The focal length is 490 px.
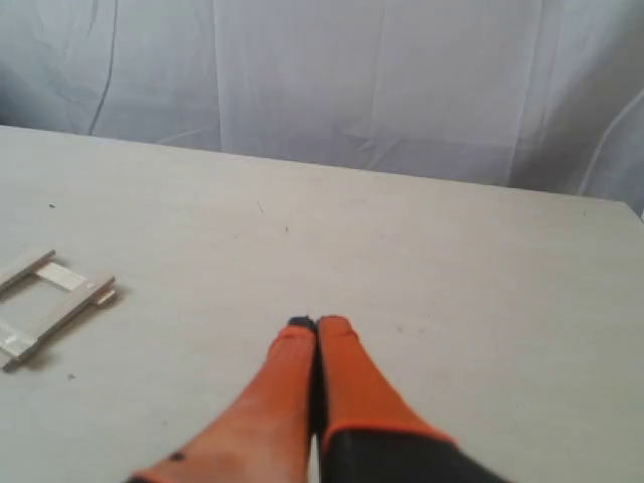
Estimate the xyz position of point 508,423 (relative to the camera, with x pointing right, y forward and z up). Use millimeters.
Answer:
(135, 361, -146)

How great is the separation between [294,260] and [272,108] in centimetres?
34.2

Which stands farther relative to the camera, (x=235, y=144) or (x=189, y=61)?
(x=235, y=144)

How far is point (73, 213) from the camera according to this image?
1.819 feet

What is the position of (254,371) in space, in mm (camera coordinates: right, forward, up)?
(-51, 383, -117)

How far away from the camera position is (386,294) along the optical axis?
0.475 meters

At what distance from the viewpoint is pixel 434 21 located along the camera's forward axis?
0.663m

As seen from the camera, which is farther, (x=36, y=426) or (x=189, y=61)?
(x=189, y=61)

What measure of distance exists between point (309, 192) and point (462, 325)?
27.1 cm

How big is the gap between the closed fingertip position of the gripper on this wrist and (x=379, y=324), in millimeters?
328

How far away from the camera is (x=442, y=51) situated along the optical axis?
683mm

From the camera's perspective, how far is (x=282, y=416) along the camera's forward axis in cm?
7.5

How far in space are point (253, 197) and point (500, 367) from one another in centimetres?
34.5

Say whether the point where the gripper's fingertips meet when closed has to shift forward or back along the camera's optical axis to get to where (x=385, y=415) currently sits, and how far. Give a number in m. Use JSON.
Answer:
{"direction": "back", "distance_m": 0.045}

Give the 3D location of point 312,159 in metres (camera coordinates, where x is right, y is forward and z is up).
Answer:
(-0.014, 0.805, 0.098)

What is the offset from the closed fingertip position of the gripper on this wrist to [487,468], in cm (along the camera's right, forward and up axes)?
(11.0, 20.9, -13.1)

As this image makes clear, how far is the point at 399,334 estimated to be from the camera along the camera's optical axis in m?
0.429

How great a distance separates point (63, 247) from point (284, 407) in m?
0.493

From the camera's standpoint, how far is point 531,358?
0.418 meters

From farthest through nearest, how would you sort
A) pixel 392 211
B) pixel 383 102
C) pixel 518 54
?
pixel 383 102 → pixel 518 54 → pixel 392 211

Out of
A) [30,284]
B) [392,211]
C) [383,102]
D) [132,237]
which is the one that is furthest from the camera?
[383,102]

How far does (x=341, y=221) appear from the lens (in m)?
0.583

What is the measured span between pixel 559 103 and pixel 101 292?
627 millimetres

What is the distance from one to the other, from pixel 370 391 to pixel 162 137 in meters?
0.820

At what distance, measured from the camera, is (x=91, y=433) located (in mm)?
329

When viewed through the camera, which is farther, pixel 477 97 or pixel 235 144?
pixel 235 144

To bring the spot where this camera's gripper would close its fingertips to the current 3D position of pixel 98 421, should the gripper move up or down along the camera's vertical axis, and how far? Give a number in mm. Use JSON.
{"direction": "down", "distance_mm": 104}
